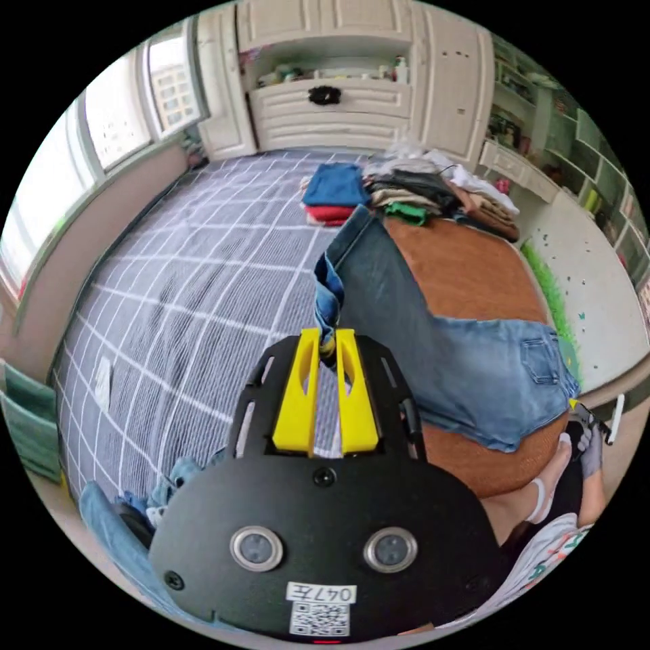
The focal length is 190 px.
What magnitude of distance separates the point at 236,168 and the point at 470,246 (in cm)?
169.9

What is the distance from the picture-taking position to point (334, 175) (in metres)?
0.672

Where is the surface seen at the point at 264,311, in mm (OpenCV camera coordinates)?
(-164, -48, 484)

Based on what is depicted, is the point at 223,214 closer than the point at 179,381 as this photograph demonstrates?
No

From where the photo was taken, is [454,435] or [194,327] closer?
[454,435]

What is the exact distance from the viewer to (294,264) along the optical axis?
574 mm

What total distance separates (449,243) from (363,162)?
95.9 centimetres

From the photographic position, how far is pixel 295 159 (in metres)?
1.074

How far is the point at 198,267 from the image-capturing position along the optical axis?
0.588 meters

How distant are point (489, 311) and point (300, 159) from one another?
152.6cm

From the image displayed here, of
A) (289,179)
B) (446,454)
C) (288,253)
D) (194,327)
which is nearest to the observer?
(446,454)

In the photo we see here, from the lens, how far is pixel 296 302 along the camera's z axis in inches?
19.51

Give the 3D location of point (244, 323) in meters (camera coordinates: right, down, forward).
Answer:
(-0.215, -0.016, 0.469)

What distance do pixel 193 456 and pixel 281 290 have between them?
0.484 m

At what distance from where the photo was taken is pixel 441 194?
2.088ft

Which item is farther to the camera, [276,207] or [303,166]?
[303,166]

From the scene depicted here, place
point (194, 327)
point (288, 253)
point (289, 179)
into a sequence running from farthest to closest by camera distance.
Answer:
point (289, 179) → point (288, 253) → point (194, 327)

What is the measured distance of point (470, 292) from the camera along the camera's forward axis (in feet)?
1.705

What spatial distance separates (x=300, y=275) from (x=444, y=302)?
43.5cm

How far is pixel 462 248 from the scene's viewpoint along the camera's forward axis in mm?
621

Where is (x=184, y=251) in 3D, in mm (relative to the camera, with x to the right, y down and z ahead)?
(-609, -336, 640)

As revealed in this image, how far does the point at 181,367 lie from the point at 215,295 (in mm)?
235

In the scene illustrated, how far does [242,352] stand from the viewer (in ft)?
1.416
